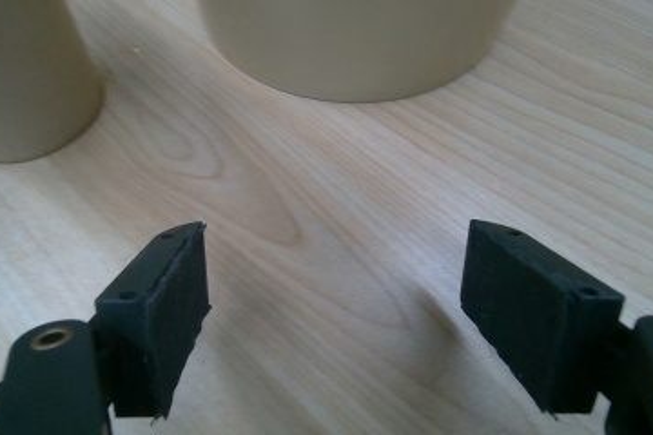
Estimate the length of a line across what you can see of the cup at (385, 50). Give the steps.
True size ≈ 10.2 cm
Edges: (220, 50), (485, 50)
Size in pixels = 485 - 220 = 265 px
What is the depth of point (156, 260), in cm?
7.3
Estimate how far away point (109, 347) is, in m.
0.061
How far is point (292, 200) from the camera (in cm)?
12.8
